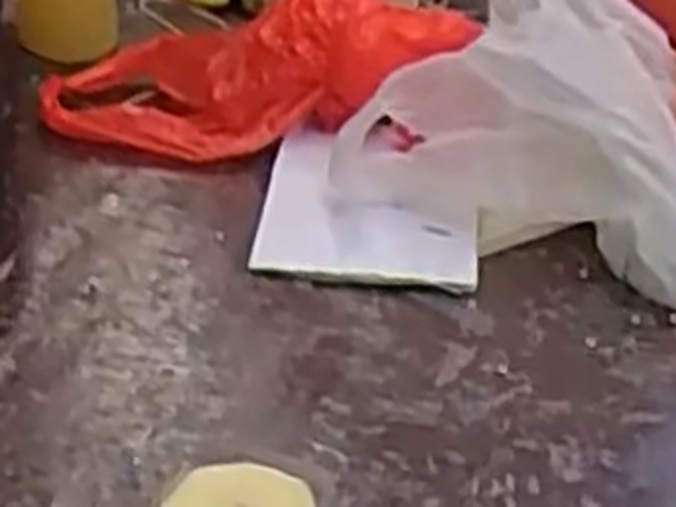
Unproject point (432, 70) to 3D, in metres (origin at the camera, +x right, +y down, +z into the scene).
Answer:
(0.055, -0.105, 0.792)

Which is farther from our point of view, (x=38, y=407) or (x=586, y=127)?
(x=586, y=127)

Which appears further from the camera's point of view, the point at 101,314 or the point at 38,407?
the point at 101,314

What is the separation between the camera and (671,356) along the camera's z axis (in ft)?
2.409

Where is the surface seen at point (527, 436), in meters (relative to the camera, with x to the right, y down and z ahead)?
(0.091, 0.089, 0.652)

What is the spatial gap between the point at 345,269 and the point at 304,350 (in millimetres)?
73

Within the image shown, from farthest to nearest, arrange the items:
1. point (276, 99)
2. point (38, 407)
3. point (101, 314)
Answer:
point (276, 99)
point (101, 314)
point (38, 407)

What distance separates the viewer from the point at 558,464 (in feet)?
2.092

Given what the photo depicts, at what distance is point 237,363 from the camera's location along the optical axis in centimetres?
68.5

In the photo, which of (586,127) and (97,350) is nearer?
(97,350)

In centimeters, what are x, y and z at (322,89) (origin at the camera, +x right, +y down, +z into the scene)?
(-1.0, -10.5, 89.0)

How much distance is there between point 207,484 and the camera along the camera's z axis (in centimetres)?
56.2

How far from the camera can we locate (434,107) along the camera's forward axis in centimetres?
80.0

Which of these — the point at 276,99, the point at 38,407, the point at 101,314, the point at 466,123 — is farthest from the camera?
the point at 276,99

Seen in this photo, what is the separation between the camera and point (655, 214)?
73.8 centimetres

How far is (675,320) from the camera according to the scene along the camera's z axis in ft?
2.511

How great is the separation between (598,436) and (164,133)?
1.200 feet

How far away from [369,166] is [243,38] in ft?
0.444

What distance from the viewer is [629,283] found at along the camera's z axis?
0.777 meters

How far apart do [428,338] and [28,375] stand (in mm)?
207

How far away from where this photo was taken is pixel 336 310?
736 mm

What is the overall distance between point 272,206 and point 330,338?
0.127 meters

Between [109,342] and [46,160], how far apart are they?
205 millimetres
